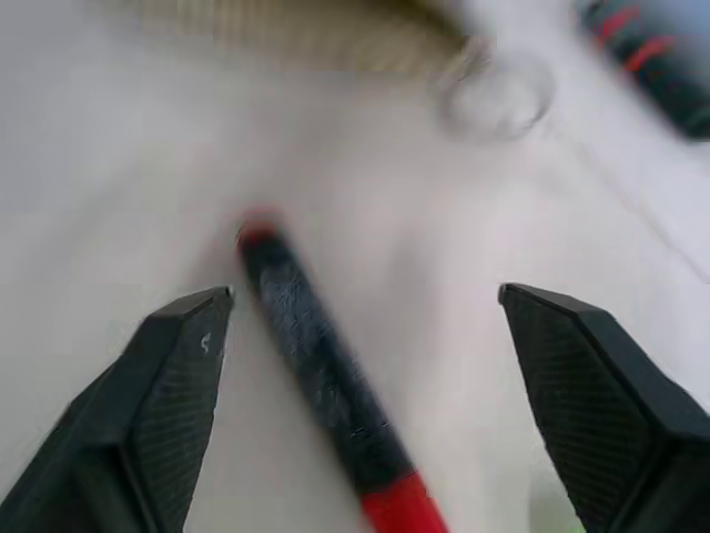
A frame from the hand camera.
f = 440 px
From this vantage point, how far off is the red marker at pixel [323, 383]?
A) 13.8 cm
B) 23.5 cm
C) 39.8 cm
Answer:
A
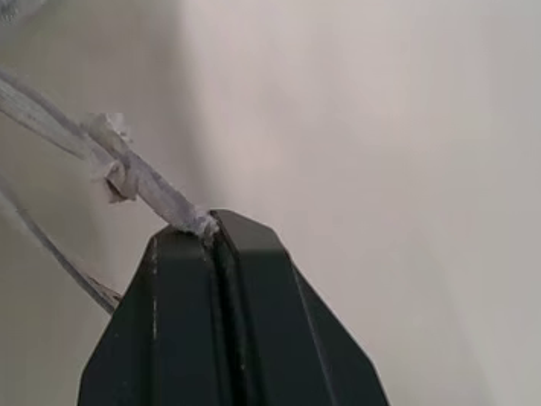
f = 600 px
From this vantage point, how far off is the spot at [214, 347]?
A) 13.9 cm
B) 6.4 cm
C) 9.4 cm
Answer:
B
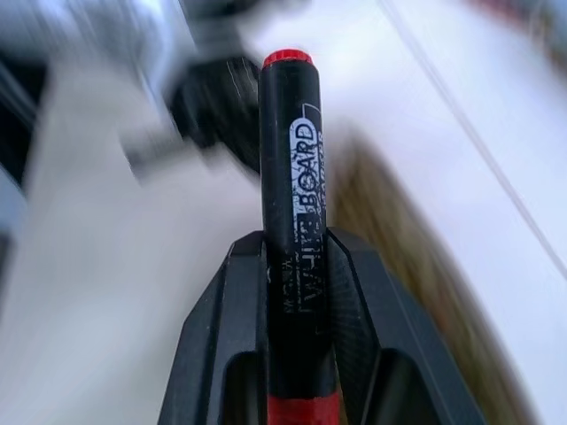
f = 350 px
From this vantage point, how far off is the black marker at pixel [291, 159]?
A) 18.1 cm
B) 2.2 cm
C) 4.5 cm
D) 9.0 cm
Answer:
D
